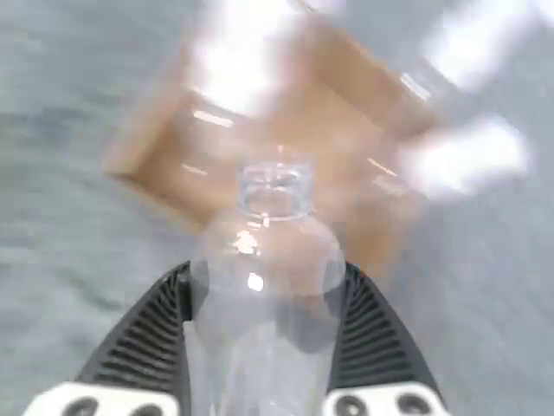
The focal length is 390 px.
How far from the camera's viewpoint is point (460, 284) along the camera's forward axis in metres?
0.292

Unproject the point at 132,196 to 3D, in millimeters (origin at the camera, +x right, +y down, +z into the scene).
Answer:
(-96, -8, 247)

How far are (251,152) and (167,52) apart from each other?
0.297 feet

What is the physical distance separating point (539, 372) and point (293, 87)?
0.940ft

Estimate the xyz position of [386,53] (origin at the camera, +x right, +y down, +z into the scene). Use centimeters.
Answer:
(8.7, -13.3, 33.6)

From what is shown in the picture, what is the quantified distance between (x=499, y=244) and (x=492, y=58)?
0.587 ft

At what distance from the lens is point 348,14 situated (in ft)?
1.096

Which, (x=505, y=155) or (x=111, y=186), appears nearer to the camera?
(x=111, y=186)

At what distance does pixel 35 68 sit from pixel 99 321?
0.165 metres

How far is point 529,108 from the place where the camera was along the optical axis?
36.6 centimetres

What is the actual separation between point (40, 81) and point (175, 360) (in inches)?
9.31

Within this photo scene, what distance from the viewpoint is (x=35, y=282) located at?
8.85 inches

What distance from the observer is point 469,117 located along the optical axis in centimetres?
34.5

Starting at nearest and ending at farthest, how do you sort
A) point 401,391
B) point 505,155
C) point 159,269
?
point 401,391 → point 159,269 → point 505,155

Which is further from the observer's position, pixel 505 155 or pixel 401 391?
pixel 505 155

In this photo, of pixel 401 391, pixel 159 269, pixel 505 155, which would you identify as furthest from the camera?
pixel 505 155

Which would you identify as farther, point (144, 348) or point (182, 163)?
point (182, 163)

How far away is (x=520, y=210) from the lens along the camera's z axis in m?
0.331

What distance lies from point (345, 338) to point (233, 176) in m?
0.187

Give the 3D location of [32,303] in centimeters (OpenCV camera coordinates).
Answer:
(-14.3, 5.4, 22.2)

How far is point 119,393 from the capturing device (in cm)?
7.5

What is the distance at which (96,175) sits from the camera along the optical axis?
0.804ft

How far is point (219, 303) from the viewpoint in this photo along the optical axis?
120 mm
